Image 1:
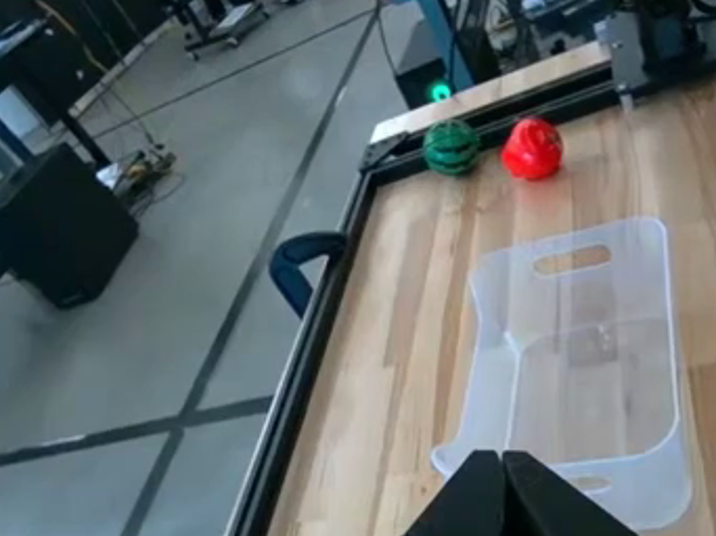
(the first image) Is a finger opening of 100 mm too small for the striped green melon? Nope.
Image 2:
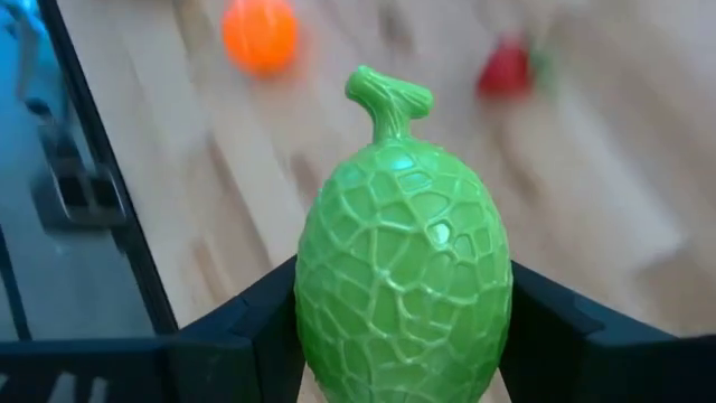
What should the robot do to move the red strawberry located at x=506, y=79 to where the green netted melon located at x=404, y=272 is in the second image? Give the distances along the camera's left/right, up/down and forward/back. Left 80 mm / down 86 mm / back 155 mm.
